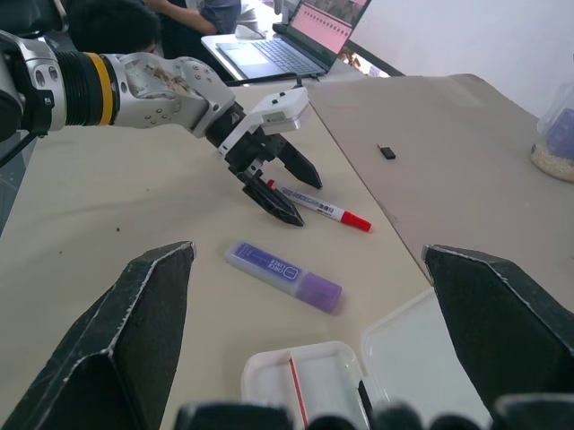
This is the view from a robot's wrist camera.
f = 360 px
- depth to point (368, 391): 0.254 m
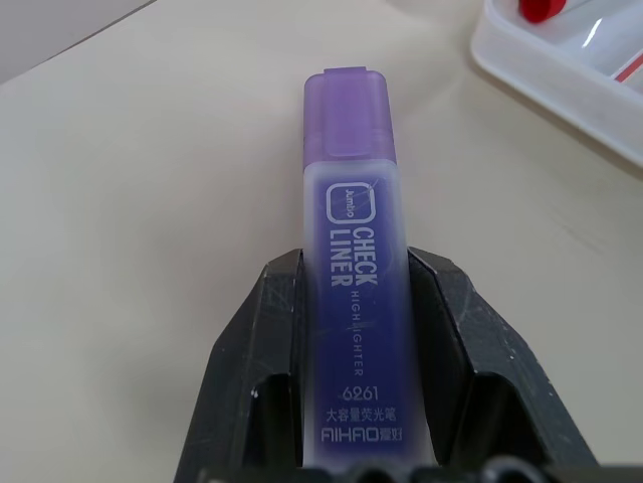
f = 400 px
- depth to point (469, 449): 0.064 m
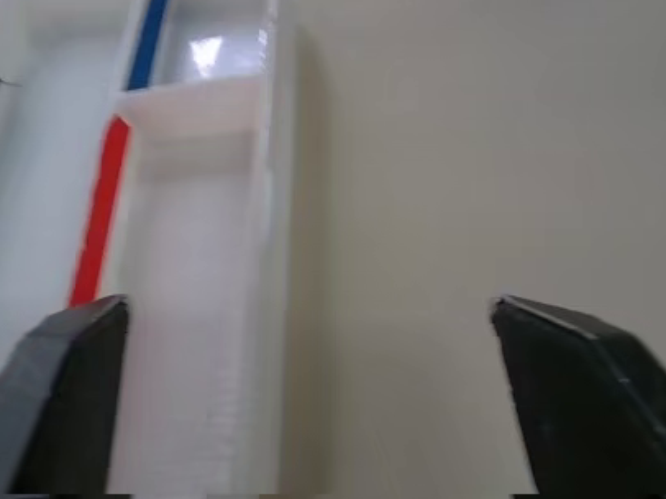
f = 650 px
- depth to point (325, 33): 0.175 m
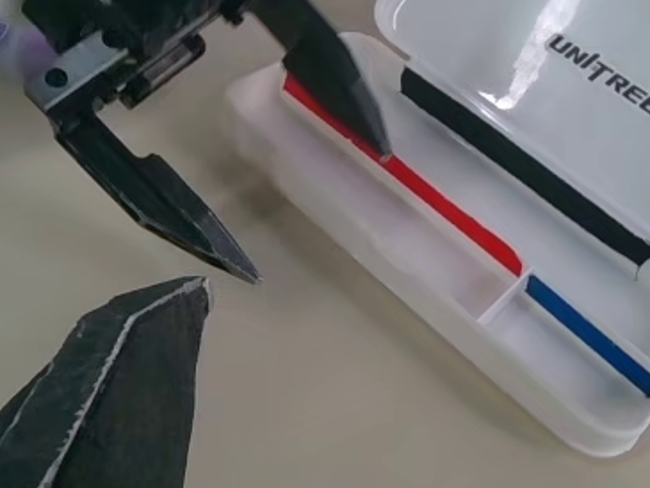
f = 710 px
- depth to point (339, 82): 0.240 m
